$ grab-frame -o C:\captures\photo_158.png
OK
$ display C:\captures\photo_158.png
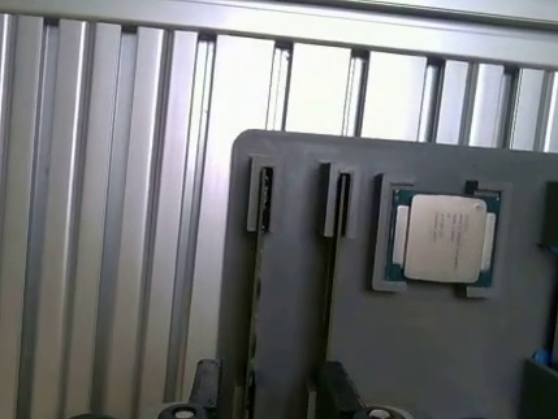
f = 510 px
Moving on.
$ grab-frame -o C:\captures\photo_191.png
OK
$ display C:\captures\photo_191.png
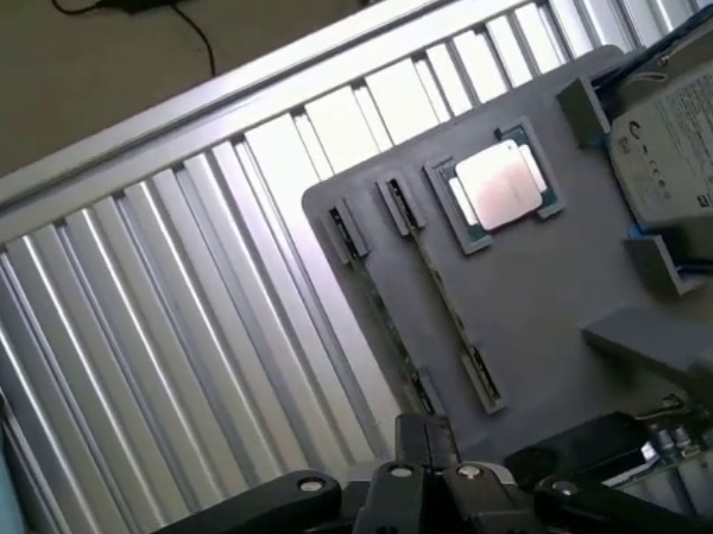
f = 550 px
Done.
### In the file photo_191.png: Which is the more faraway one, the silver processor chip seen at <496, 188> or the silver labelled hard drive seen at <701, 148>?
silver processor chip

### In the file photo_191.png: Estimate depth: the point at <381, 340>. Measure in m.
0.328

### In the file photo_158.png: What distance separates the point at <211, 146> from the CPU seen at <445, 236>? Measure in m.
0.125

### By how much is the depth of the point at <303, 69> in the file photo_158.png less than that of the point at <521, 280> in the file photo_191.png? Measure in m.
0.048

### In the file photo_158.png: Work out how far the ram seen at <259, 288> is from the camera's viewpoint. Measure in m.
0.251

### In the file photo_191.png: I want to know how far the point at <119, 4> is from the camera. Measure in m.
1.203

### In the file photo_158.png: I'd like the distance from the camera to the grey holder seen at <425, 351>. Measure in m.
0.272

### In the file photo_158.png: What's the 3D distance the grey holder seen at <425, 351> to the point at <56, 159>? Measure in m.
0.218

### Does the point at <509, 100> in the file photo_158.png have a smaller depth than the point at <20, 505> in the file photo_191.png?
Yes.

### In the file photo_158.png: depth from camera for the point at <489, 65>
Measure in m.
0.281

